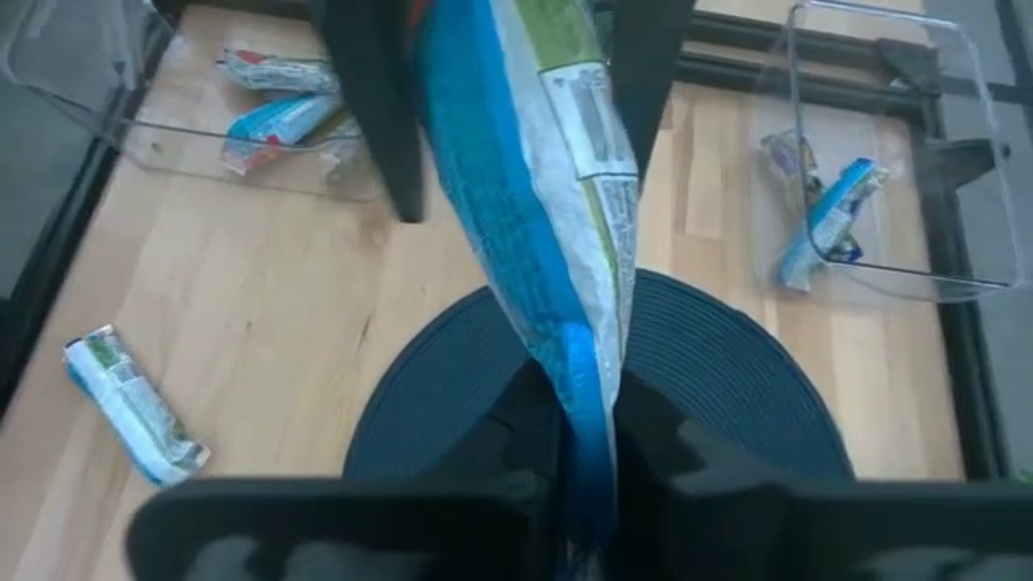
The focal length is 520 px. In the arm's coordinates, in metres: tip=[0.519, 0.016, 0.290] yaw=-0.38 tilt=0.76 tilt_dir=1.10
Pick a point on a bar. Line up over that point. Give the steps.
Bar: at (533, 210)
Where the gripper would land: (566, 377)
Error right in the image ≈ -0.010 m
Error up in the image ≈ 0.021 m
Image right, in the arm's axes = (cos(yaw), sin(yaw)) = (cos(-0.38), sin(-0.38)) = (0.929, -0.371)
Image up, in the arm's axes = (-sin(yaw), cos(yaw)) = (0.371, 0.929)
Move = error right × image right + error up × image up = -0.010 × (0.929, -0.371) + 0.021 × (0.371, 0.929) = (-0.001, 0.023) m
Target = tip + move = (0.519, 0.016) + (-0.001, 0.023) = (0.518, 0.039) m
Length of the move = √((-0.001)² + 0.023²) = 0.023 m
Lined up to begin with (within 0.02 m)? 0.023 ≥ 0.02, so no
